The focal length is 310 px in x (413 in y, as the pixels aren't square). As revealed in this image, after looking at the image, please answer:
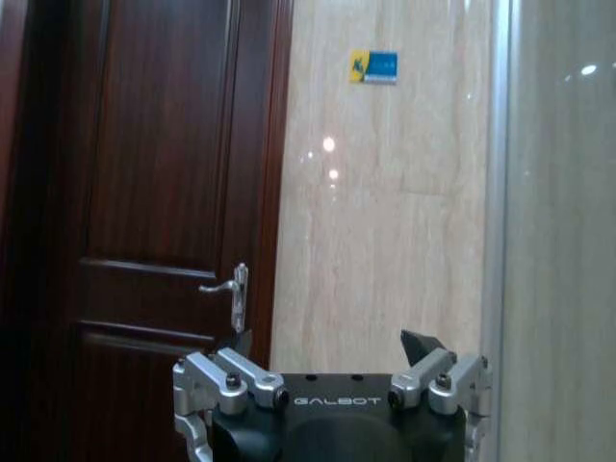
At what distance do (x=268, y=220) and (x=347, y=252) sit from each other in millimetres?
203

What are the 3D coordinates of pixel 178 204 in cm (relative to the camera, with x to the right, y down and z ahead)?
(-38.5, -6.7, 90.7)

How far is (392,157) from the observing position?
2.530ft

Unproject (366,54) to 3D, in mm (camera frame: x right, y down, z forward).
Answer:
(141, -347, 799)

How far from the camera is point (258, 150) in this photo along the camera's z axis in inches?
35.40

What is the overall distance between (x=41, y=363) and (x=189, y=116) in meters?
0.69

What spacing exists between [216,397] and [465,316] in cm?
72.3

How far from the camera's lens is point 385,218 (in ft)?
2.49

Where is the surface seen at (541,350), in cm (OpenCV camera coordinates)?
(50.3, 18.9, 67.9)

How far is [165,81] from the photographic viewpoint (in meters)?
0.94

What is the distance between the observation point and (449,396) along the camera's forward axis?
0.12 m

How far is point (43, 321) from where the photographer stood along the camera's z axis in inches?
35.81

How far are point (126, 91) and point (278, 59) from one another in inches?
19.75

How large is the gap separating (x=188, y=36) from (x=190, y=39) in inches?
0.46

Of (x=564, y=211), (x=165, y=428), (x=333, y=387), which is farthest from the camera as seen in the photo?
(x=165, y=428)

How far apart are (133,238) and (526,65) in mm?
1075

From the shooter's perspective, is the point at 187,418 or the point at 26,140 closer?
the point at 187,418

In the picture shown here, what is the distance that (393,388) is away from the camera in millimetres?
128

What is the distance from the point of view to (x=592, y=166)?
0.72 meters

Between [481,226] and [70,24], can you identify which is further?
[70,24]

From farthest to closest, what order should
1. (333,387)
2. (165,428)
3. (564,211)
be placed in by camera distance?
(165,428) → (564,211) → (333,387)

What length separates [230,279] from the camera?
87.4 cm
